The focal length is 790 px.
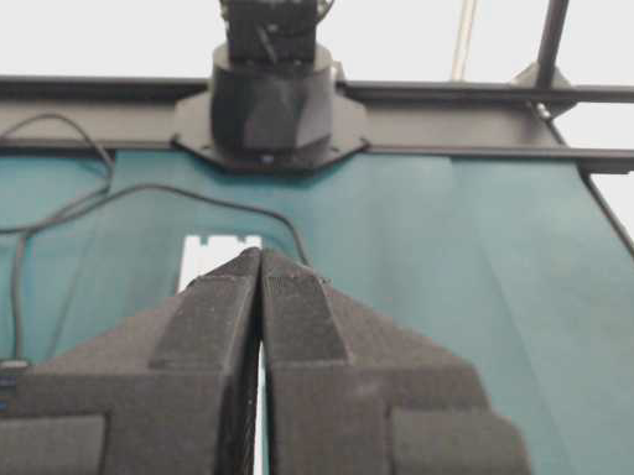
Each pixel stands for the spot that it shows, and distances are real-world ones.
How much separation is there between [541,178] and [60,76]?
0.56 metres

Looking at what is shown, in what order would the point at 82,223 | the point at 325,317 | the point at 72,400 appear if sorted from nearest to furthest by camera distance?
1. the point at 72,400
2. the point at 325,317
3. the point at 82,223

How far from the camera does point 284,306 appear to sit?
0.382 ft

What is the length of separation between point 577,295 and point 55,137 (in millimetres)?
532

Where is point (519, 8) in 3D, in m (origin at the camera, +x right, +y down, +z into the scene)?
(0.258, -0.293, 1.015)

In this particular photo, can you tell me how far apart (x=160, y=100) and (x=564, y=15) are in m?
0.49

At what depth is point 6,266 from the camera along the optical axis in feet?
2.07

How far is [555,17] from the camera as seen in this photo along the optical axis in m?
0.94

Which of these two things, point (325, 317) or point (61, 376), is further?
point (325, 317)

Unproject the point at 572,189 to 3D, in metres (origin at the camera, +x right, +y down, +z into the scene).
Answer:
(0.251, -0.047, 0.787)

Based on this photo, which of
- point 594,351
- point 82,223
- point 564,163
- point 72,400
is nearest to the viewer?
point 72,400

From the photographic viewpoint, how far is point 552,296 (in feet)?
2.09

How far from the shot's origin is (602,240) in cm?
71.2

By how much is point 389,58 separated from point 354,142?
0.955 ft

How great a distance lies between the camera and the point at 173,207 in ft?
2.35

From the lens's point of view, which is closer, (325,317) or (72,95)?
(325,317)

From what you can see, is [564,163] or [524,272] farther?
[564,163]

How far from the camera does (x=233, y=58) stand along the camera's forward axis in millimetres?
754

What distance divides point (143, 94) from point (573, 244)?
0.52 metres

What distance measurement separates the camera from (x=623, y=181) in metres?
0.81

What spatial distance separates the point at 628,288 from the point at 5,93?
70.5 centimetres

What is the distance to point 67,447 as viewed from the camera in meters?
0.07

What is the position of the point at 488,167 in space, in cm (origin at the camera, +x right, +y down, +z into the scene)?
(17.5, -7.2, 81.5)
